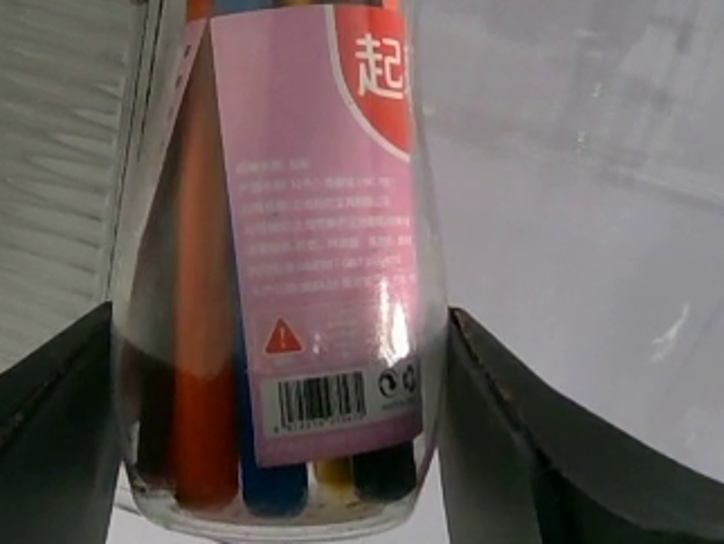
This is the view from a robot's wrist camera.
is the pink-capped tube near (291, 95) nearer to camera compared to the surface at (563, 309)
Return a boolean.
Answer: True
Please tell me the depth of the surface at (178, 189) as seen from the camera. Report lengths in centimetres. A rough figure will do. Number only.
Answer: 11
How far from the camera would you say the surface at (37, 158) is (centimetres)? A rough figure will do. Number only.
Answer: 14
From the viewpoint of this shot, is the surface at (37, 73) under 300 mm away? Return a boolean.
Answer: True
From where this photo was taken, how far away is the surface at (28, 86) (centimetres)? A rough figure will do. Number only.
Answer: 13
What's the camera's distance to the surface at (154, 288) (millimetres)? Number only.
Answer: 115
